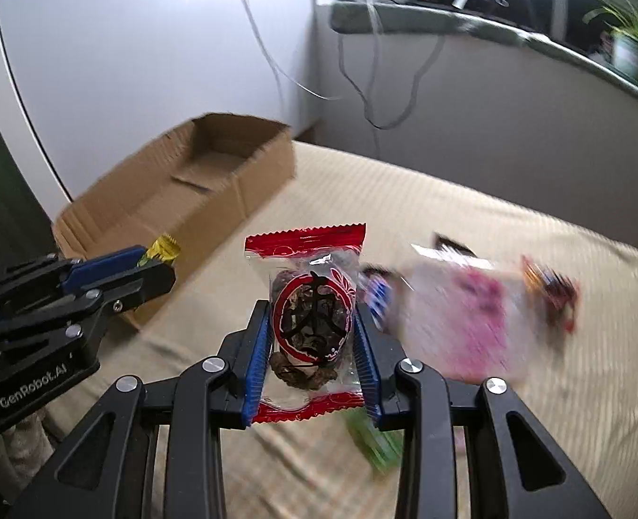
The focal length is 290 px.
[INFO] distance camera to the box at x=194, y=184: 0.33 meters
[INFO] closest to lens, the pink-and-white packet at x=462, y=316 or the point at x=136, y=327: The pink-and-white packet at x=462, y=316
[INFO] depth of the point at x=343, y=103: 0.64 meters
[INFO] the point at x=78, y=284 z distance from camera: 0.12 meters
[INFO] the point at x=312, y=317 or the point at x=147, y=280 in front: The point at x=312, y=317
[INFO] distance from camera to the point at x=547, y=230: 0.25 meters
